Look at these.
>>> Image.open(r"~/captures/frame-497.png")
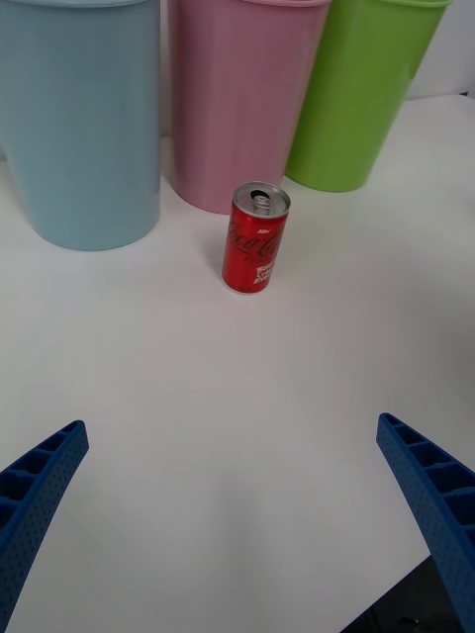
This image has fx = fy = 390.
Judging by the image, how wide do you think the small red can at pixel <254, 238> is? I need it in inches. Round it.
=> 2 inches
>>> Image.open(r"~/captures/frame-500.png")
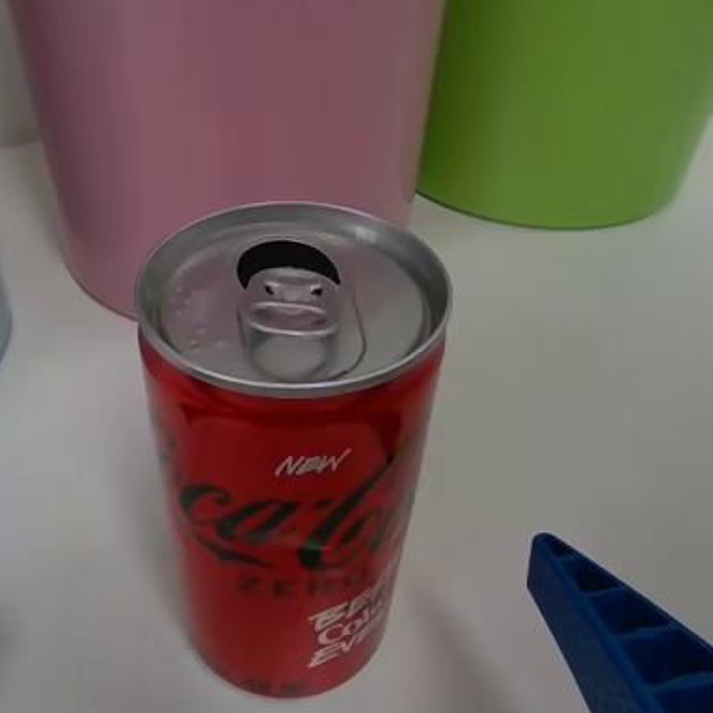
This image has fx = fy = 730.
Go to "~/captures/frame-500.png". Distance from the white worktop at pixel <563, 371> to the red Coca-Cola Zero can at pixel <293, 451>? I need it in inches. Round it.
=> 7 inches
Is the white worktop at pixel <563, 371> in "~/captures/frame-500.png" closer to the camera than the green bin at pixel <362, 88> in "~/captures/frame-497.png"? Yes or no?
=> yes
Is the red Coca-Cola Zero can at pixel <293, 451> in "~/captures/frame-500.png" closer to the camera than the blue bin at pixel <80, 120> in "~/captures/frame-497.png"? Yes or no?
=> yes
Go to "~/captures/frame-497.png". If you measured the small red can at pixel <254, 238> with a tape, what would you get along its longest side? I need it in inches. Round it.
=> 4 inches
